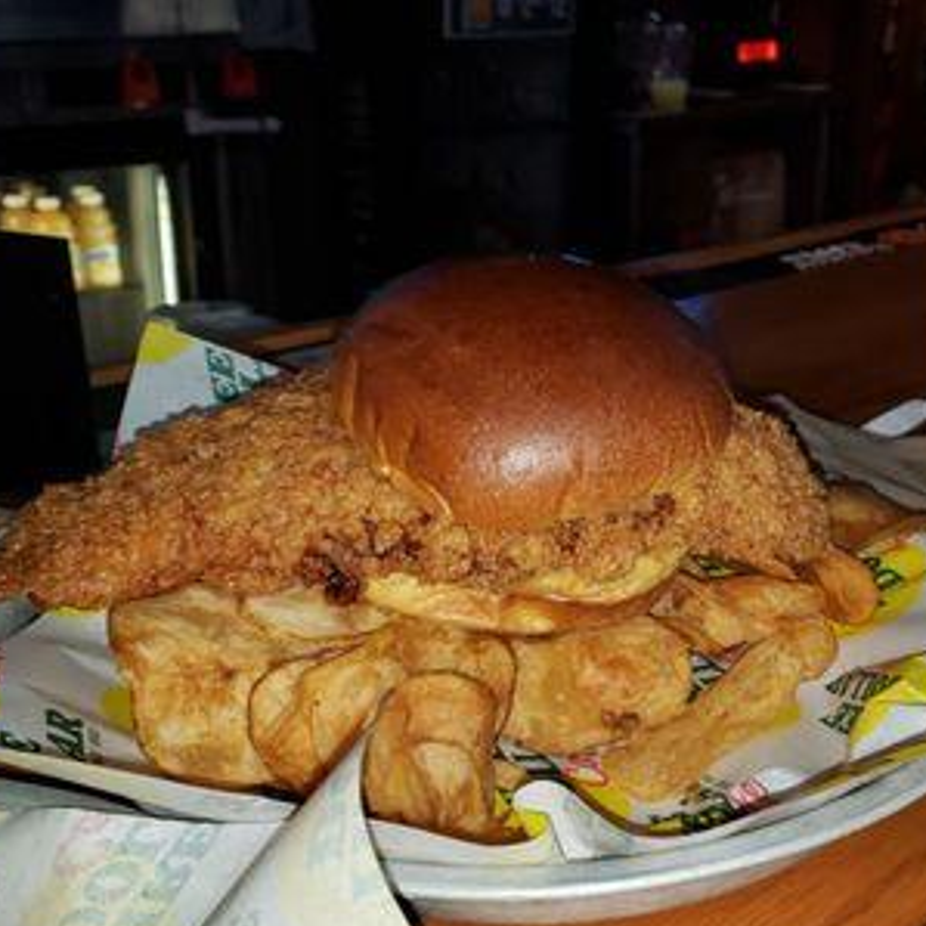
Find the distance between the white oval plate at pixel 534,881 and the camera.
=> I'd say 40.4 centimetres.
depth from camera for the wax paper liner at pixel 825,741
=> The camera is 48.5 centimetres from the wax paper liner at pixel 825,741.
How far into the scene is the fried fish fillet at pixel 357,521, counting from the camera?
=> It's about 48.9 centimetres away.
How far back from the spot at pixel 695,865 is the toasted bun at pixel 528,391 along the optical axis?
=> Estimated 6.4 centimetres.
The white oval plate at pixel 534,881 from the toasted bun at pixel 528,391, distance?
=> approx 13.6 centimetres
